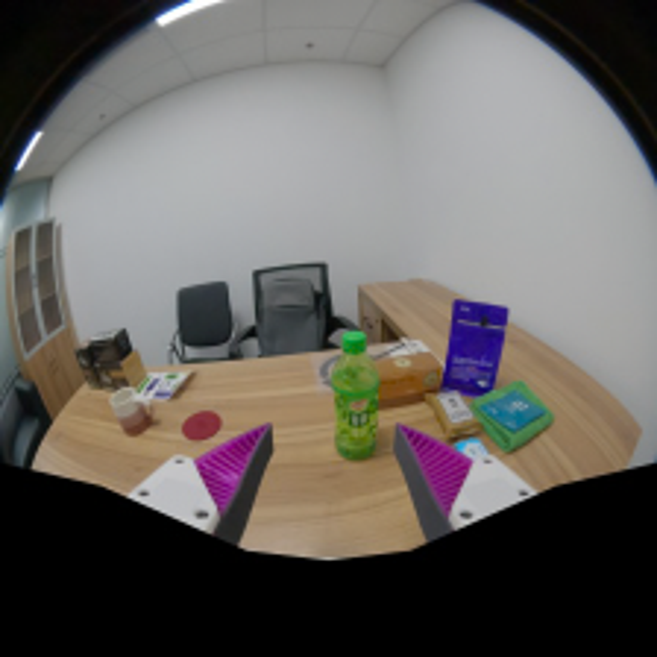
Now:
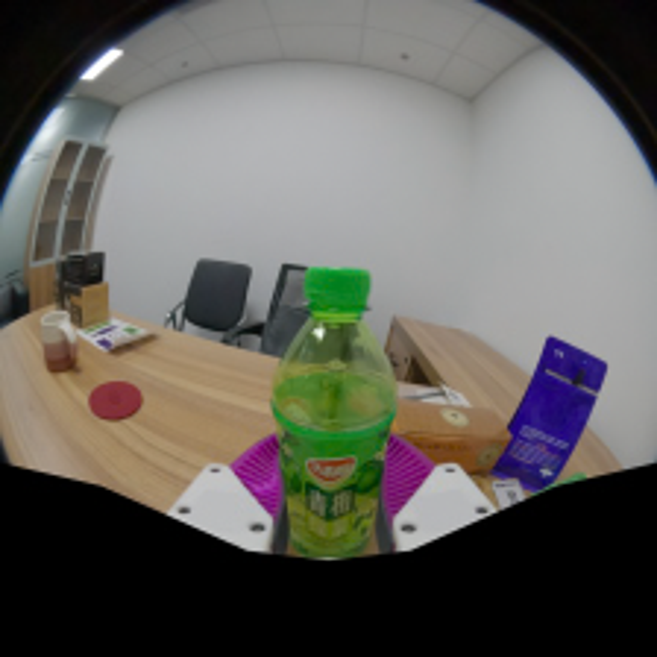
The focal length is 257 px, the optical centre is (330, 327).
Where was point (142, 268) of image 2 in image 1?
[126, 314]
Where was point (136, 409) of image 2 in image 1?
[220, 423]
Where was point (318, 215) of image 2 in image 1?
[268, 217]
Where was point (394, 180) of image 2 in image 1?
[325, 165]
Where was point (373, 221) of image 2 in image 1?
[317, 207]
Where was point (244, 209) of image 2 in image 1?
[202, 232]
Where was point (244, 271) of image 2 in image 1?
[222, 287]
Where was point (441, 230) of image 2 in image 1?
[379, 196]
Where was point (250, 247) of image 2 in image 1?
[218, 264]
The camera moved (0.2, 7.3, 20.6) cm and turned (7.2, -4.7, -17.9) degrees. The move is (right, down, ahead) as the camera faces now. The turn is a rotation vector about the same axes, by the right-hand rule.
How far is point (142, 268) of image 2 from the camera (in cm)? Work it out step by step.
Match in image 1: (126, 314)
Lens distortion: too large to triangulate
Estimated depth ~ 151.1 cm
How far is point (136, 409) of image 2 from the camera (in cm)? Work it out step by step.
Match in image 1: (220, 423)
Lens distortion: too large to triangulate
Estimated depth ~ 23.5 cm
